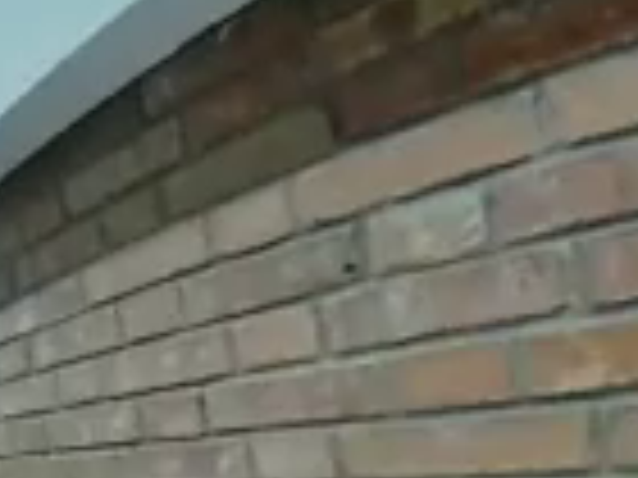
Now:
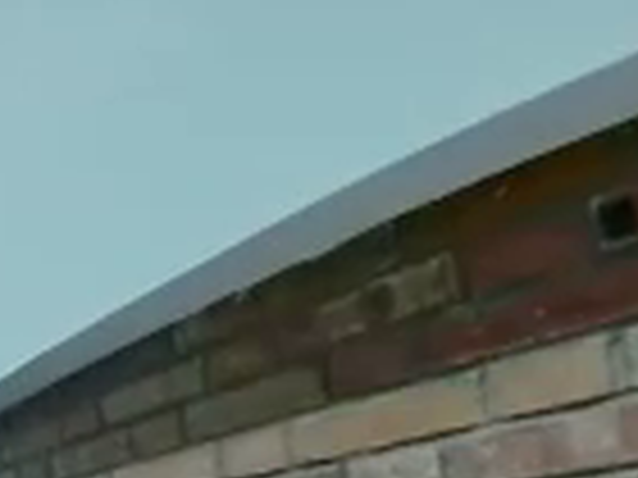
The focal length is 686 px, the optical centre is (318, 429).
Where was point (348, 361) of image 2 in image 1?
[363, 94]
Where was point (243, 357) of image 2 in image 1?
[230, 107]
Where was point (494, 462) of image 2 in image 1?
[554, 200]
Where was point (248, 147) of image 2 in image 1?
out of view
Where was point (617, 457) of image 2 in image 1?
out of view
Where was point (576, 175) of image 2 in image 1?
out of view
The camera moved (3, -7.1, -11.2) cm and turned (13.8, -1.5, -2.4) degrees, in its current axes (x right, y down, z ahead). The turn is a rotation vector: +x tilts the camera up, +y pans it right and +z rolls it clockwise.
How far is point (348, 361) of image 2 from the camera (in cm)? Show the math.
In image 1: (363, 94)
Lens distortion: too large to triangulate
Depth by eye ≈ 71.0 cm
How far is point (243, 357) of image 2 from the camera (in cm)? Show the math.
In image 1: (230, 107)
Lens distortion: too large to triangulate
Depth by eye ≈ 80.9 cm
